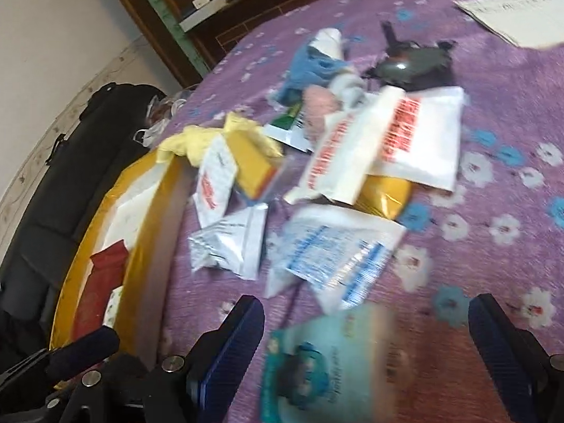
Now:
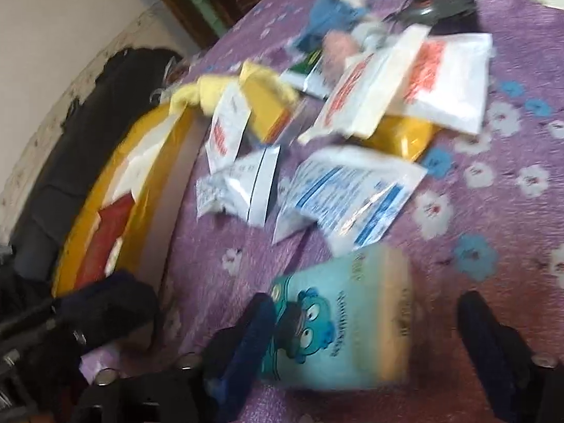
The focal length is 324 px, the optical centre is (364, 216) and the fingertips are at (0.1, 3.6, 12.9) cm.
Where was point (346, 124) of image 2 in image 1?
[329, 188]
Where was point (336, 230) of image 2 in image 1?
[325, 288]
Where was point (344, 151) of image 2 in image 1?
[328, 211]
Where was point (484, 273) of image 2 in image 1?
[461, 320]
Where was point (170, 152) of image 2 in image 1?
[160, 203]
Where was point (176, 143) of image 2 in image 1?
[166, 194]
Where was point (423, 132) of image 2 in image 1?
[402, 189]
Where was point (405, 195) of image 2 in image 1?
[387, 252]
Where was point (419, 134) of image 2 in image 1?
[398, 192]
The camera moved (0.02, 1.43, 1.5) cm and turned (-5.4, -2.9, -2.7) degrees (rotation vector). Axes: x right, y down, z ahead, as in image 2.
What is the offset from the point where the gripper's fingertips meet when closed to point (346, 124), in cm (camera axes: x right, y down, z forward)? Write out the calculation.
Match in image 1: (329, 188)
Lens distortion: too large to triangulate
Estimated depth ≈ 16.1 cm
Right of the camera = (x − centre x) × depth / focal length = (346 − 364) × 16.1 / 324 = -0.9 cm
Down from the camera = (y − centre y) × depth / focal length = (124 − 216) × 16.1 / 324 = -4.6 cm
From the fingertips = (right, down, depth) − fingertips = (-0.9, -4.6, 16.1) − (0.1, 3.6, 12.9) = (-1.0, -8.2, 3.2) cm
Between the fingers? no
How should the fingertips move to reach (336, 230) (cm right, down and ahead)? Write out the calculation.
Match in image 1: (325, 288)
Lens distortion: small
With the camera's turn undone = (325, 288) rotated by (5.4, 2.9, 2.7) degrees = (339, 255)
Shift in y = 255 − 230 = 25 px
Pixels from centre = 255 − 216 = 39 px
Depth = (focal length × move down − pixels from centre × move ahead) / shift = (324 × 1.43 − 39 × 1.5) / 25 = (463.32 − 58.5) / 25 = 404.82 / 25 = 16.2 cm
Right of the camera = (x − centre x) × depth / focal length = (336 − 364) × 16.2 / 324 = -1.4 cm
Down from the camera = (y − centre y) × depth / focal length = (230 − 216) × 16.2 / 324 = 0.7 cm
From the fingertips = (right, down, depth) − fingertips = (-1.4, 0.7, 16.2) − (0.1, 3.6, 12.9) = (-1.5, -2.9, 3.3) cm
Between the fingers? no
